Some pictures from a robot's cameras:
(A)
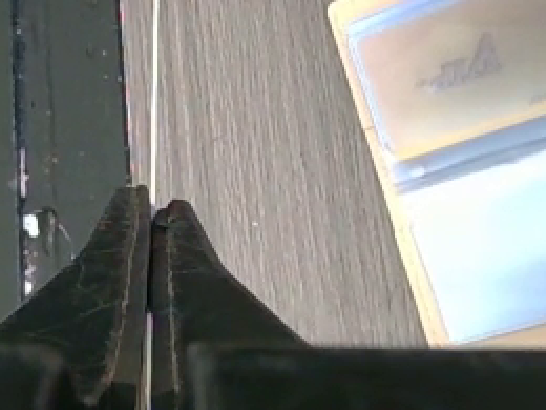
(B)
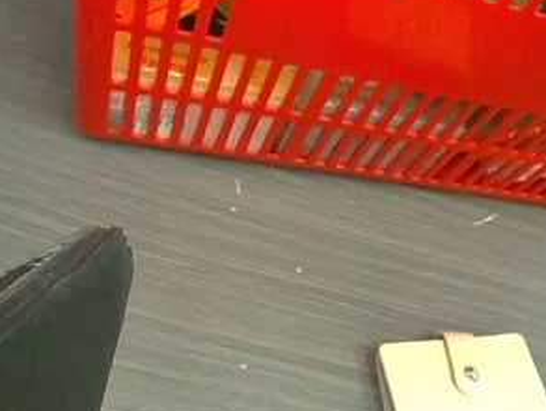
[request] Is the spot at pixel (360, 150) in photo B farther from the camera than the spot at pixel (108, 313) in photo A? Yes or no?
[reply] Yes.
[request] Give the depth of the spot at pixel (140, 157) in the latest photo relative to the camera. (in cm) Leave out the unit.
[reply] 46.2
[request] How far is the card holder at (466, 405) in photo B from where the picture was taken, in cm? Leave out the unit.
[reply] 41.0
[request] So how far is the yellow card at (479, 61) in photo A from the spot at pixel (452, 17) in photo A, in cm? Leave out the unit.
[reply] 2.1
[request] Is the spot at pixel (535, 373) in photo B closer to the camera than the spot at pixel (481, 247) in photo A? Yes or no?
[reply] No.
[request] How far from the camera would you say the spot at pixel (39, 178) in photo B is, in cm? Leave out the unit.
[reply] 43.5
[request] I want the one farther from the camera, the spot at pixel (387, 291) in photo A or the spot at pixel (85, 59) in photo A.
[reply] spot at pixel (85, 59) in photo A
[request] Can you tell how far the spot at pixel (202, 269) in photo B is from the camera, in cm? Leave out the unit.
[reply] 43.2
